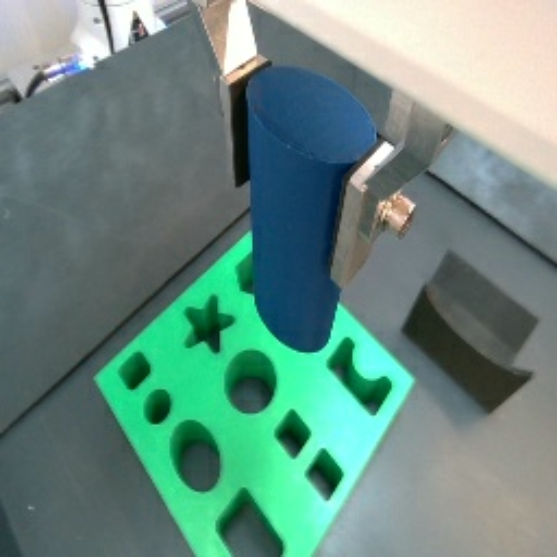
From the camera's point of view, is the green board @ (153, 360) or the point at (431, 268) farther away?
The point at (431, 268)
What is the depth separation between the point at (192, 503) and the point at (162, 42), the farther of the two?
~10.6 centimetres
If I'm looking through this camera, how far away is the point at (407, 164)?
~10.5 centimetres
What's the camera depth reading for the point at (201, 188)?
~45.8 centimetres
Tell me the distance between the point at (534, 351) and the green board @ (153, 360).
~44.7 centimetres
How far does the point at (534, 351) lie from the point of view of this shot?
~41.4 centimetres
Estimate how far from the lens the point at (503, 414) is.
~37.7 centimetres
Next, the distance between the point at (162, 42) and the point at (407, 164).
~37.5 centimetres
